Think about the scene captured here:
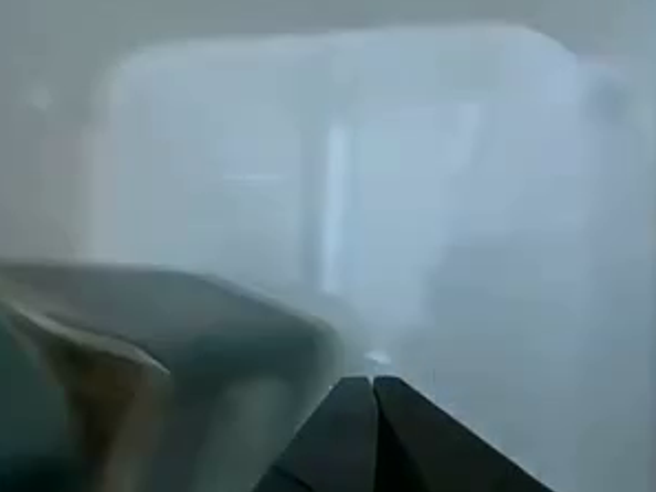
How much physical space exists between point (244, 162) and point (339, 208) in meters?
0.03

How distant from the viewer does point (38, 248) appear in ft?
0.56

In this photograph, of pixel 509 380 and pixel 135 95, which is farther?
pixel 135 95

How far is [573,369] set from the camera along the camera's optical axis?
0.15 meters

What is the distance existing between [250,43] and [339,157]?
36mm

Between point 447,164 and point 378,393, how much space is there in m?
0.08

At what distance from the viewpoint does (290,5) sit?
17.4 centimetres

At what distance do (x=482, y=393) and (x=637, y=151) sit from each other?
62mm

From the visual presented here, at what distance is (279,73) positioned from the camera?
173 mm

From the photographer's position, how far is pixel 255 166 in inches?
6.82

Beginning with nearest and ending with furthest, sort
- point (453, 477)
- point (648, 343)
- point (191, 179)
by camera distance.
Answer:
point (453, 477) < point (648, 343) < point (191, 179)

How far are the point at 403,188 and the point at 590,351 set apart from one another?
54 millimetres

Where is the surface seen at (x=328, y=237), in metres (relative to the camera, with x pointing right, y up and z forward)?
(0.000, 0.002, 0.168)

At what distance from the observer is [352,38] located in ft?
0.56

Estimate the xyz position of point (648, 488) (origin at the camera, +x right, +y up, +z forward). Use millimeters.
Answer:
(68, -52, 152)

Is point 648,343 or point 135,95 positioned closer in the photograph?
point 648,343

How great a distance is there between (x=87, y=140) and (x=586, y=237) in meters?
0.12

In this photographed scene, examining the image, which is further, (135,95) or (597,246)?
(135,95)

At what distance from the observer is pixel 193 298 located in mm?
166

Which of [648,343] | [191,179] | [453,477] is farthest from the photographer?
[191,179]

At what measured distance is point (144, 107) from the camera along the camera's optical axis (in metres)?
0.18

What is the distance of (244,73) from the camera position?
175 mm

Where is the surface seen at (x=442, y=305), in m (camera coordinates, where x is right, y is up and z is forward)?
(0.026, -0.014, 0.162)
